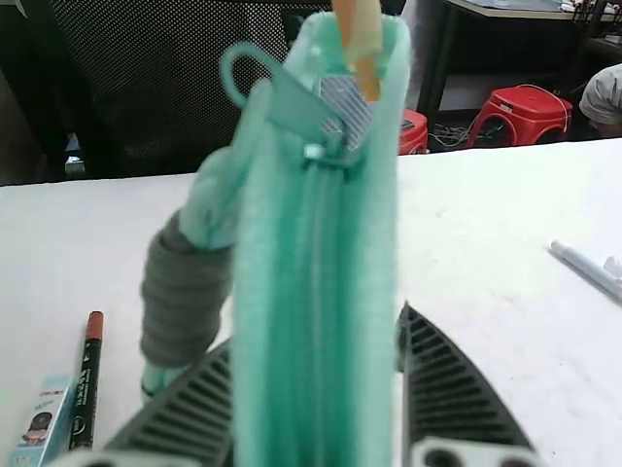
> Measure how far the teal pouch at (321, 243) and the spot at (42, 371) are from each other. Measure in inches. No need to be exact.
Close to 10 inches.
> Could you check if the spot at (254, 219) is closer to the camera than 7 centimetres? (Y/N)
N
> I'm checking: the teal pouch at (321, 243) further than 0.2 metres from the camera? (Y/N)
N
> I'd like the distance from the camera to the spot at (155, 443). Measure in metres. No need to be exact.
0.10 metres, roughly.
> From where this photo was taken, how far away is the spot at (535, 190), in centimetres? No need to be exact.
Around 50 centimetres.
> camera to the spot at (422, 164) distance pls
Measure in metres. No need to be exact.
It's roughly 0.54 metres from the lens.
